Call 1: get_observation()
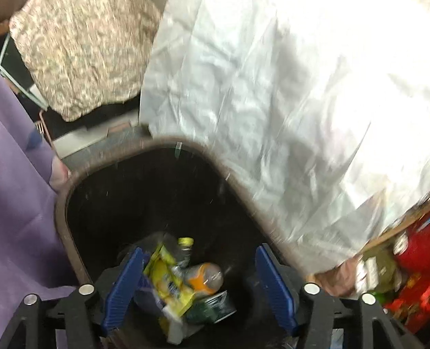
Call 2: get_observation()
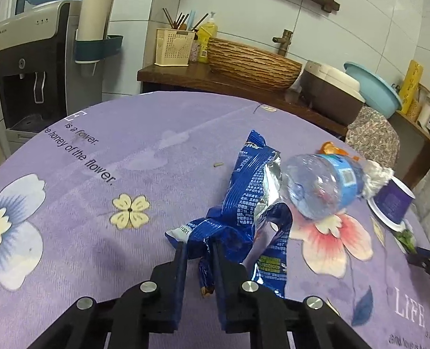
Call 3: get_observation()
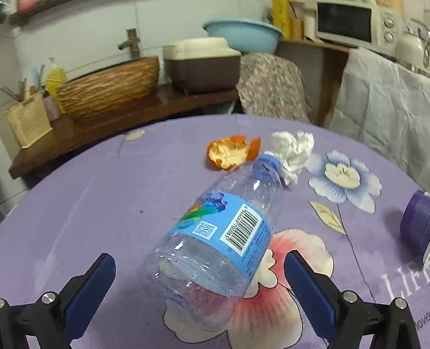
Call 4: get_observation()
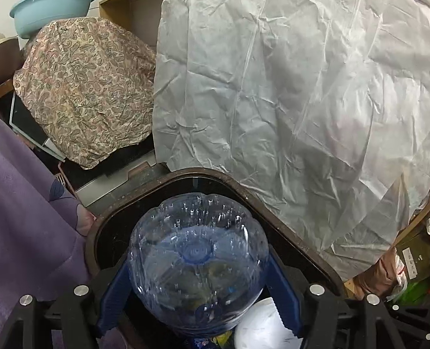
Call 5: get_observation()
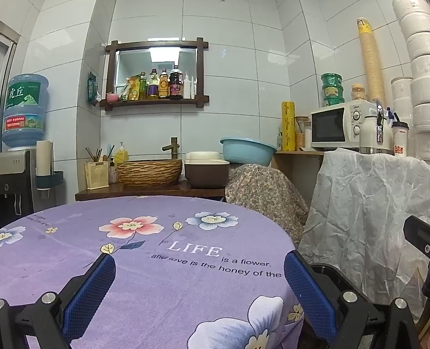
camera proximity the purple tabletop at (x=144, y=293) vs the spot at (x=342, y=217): the purple tabletop at (x=144, y=293)
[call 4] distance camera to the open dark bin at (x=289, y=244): 22.4 cm
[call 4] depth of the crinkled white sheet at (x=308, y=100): 33.6 cm
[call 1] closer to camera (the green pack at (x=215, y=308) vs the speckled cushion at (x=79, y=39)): the green pack
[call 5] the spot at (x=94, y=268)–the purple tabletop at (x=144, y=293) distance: 18.8 cm
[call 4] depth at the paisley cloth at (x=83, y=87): 52.3 cm
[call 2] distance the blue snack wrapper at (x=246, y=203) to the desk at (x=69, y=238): 13.9 cm
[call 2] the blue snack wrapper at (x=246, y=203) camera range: 13.9 cm
